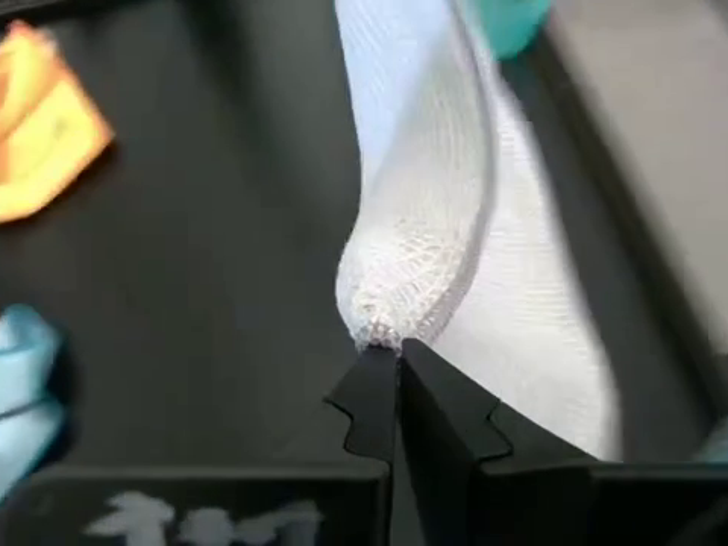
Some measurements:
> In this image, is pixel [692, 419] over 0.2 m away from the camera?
yes
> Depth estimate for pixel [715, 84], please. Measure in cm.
The camera is 49.7 cm from pixel [715, 84].
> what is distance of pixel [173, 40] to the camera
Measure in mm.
It's 570 mm away.
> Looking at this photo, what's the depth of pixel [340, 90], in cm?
About 51.6 cm.
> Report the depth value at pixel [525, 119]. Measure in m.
Approximately 0.485 m.
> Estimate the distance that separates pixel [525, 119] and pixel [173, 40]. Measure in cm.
I'd say 41.1 cm.
